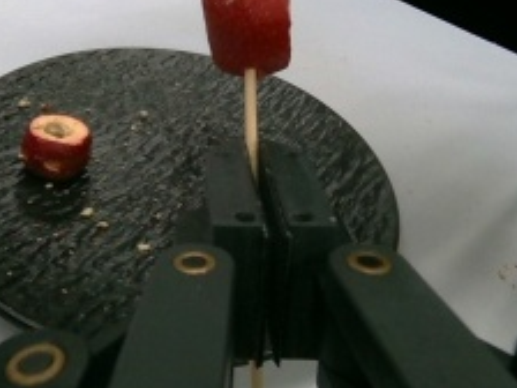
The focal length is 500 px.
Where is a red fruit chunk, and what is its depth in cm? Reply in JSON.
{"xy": [56, 144], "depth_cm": 21.2}
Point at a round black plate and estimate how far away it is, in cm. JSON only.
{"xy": [51, 264], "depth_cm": 18.2}
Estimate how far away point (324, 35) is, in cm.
42.9
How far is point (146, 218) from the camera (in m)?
0.22
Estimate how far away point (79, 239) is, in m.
0.20
